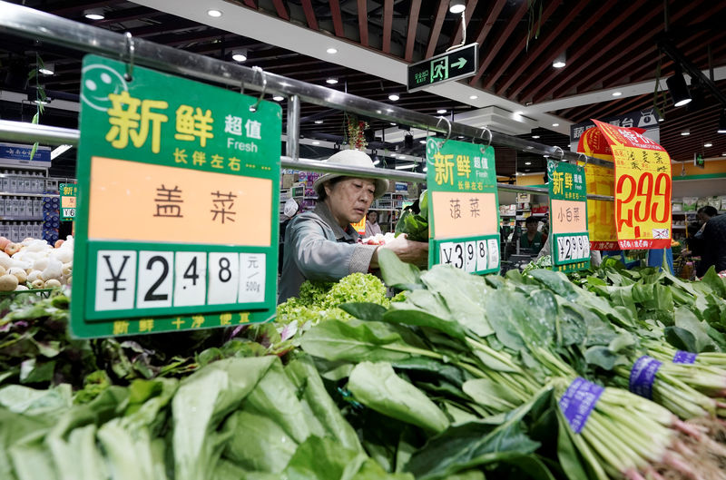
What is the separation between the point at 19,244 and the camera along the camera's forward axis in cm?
345

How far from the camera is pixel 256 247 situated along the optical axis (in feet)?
2.71

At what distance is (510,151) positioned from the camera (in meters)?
11.4

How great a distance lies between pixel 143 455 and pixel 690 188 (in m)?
16.8

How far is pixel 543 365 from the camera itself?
766 mm

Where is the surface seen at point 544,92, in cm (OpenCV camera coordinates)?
(325, -264, 734)

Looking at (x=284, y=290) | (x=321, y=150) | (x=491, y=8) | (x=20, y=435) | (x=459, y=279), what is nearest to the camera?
(x=20, y=435)

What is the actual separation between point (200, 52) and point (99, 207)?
261 inches

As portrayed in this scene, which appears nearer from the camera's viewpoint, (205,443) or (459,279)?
(205,443)

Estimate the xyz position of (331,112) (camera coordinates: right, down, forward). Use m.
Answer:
(-0.67, -2.72, 8.73)

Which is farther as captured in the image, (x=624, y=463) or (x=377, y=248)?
(x=377, y=248)

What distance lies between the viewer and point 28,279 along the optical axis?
2512mm

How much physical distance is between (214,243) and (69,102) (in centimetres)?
1022

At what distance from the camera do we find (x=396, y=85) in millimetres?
7430

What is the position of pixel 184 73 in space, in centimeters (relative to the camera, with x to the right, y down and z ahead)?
(-35, -33, 80)

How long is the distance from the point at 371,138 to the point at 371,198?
8259 mm

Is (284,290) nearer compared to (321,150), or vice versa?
(284,290)

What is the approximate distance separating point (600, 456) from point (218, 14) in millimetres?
5050

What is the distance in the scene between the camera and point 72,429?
21.1 inches

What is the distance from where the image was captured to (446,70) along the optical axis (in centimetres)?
414

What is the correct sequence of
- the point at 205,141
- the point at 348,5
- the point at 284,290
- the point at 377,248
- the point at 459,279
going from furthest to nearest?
the point at 348,5, the point at 284,290, the point at 377,248, the point at 459,279, the point at 205,141

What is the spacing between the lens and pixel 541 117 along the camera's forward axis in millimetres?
8734

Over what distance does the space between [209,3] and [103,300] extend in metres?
4.45
